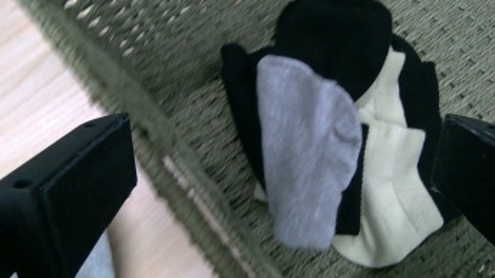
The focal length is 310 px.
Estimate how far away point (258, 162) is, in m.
0.19
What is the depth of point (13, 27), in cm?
24.5
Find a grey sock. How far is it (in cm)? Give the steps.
Location: (307, 161)
Edge pixels: (263, 155), (360, 147)
Apparent span = sqrt((360 - 263)^2 + (155 - 147)^2) = 97 px
Real span ≈ 4.6 cm
Distance from the camera = focal length * real span / apparent span = 310 * 4.6 / 97 = 14.7 cm
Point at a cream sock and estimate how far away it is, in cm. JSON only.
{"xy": [390, 195], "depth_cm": 19.1}
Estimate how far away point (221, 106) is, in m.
0.23
